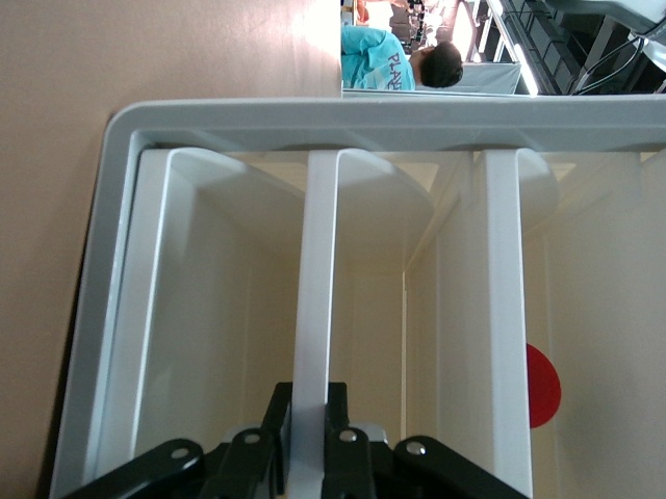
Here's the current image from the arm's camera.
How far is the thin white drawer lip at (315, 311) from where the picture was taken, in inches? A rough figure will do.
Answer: That's 6 in.
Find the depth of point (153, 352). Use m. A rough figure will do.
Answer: 0.16 m, roughly.
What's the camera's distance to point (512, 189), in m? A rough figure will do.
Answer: I'd say 0.15 m.
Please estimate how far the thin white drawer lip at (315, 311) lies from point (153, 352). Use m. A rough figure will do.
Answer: I'd say 0.07 m.
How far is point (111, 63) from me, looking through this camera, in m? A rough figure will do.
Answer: It's about 0.16 m away.
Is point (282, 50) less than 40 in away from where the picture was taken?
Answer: Yes.
